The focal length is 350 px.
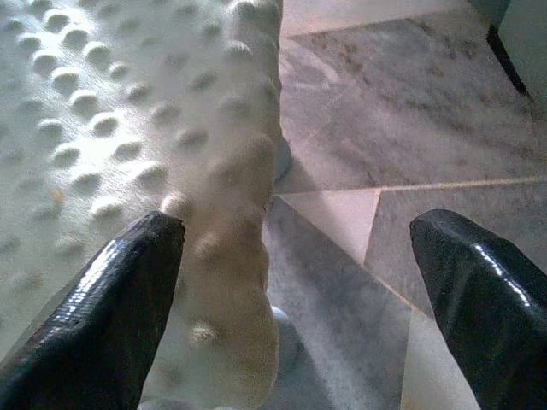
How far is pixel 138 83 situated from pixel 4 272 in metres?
0.08

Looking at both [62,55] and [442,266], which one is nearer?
[442,266]

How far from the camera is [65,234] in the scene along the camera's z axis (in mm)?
115

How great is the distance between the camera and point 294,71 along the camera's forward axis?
0.67 meters

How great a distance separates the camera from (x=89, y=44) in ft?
0.52

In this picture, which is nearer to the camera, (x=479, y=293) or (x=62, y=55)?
(x=479, y=293)

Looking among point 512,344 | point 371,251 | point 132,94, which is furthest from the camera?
point 371,251

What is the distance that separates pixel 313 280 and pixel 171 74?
0.41 metres

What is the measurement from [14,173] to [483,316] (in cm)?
16.0

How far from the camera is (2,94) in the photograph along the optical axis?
0.15m

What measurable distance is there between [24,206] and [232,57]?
0.10 meters

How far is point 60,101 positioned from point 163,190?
0.226ft

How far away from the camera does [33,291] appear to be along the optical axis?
0.11 meters

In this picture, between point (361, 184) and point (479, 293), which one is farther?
point (361, 184)

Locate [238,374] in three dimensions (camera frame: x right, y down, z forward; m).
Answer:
(-0.010, 0.050, 0.099)

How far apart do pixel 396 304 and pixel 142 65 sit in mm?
434

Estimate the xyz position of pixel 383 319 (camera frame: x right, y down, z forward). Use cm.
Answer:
(14.5, 15.8, 46.1)

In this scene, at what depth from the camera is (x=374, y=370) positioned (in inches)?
17.32

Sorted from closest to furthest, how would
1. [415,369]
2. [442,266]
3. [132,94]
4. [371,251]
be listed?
1. [442,266]
2. [132,94]
3. [415,369]
4. [371,251]

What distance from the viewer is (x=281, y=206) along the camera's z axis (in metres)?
0.56

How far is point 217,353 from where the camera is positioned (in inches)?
3.82

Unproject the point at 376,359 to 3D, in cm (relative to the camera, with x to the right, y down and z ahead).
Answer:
(13.1, 20.3, 44.4)

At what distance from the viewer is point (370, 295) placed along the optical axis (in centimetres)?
47.5
